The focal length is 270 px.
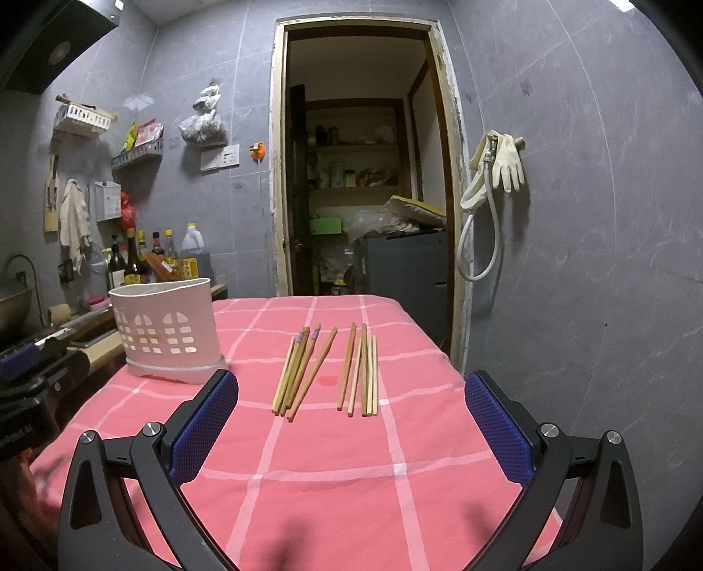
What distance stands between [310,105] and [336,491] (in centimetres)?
252.6

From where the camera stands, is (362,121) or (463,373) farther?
(362,121)

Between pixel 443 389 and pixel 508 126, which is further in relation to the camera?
pixel 508 126

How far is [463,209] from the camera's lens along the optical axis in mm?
841

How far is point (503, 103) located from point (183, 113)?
1.281m

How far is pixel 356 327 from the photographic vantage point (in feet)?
1.535

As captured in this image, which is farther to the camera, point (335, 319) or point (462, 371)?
point (462, 371)

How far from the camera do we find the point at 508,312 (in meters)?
0.871

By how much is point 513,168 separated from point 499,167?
0.151 feet

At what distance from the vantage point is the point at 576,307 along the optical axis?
518mm

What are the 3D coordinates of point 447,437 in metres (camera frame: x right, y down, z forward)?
(0.083, 0.121, 0.193)

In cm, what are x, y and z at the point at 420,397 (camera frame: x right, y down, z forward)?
(7.3, 10.7, 25.6)

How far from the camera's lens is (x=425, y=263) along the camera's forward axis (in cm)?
137.7

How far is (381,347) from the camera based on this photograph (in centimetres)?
39.4

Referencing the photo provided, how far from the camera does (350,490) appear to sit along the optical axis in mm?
152

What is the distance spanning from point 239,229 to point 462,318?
955mm

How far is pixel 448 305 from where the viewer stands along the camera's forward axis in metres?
1.160

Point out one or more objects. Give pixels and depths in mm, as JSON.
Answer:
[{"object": "pink checked tablecloth", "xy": [334, 483], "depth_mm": 159}]
